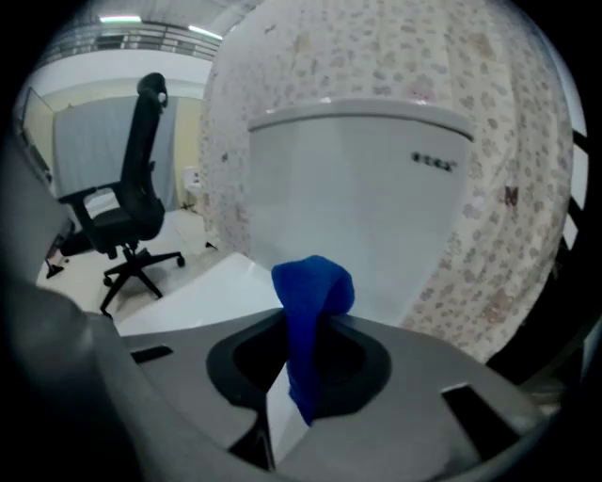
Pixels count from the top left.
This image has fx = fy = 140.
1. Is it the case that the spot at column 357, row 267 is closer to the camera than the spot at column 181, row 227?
Yep.
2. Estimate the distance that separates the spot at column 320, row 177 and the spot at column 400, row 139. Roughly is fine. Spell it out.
Eleven centimetres.
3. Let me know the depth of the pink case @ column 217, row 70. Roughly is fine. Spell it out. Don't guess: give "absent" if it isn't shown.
absent
